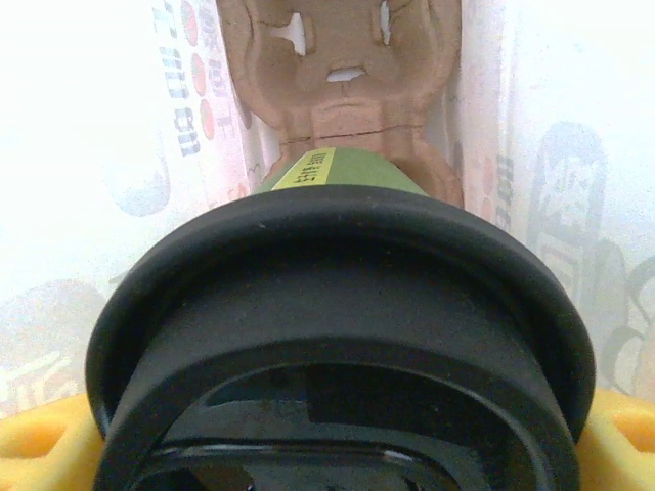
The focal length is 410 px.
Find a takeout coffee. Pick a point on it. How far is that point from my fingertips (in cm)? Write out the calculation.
Where the fingertips would meet: at (336, 398), depth ≈ 9.3 cm
Takeout coffee: at (338, 307), depth ≈ 6.3 cm
Ahead = object depth - fingertip depth = 6.3 - 9.3 = -3.0 cm
Right of the fingertips ≈ 0.0 cm
Down from the fingertips ≈ -2.5 cm
Total distance = sqrt(ahead^2 + right^2 + down^2) = sqrt((-3.0)^2 + 0.0^2 + (-2.5)^2) = 3.9 cm
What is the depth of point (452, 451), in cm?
6.9
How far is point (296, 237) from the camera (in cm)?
7.1
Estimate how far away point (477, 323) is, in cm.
6.7
